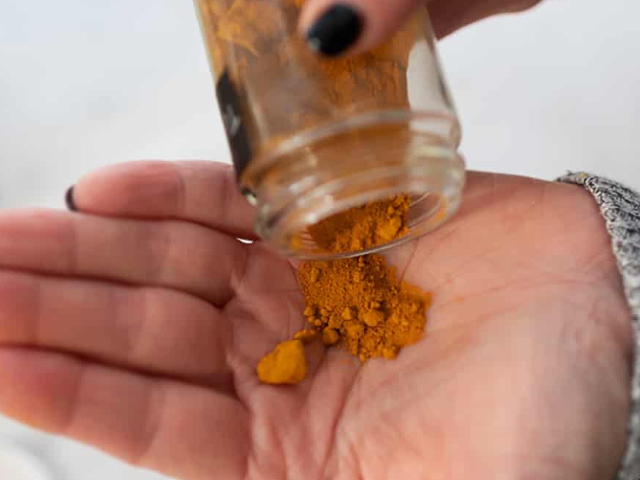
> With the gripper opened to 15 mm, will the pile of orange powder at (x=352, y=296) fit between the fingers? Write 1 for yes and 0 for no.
0
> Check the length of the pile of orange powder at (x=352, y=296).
54 mm.
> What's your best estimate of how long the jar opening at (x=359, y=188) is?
45 mm.
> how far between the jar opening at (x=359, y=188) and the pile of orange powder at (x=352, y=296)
48 mm.
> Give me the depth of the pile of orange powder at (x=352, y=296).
340 mm.
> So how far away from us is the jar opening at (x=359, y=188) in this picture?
298 mm.
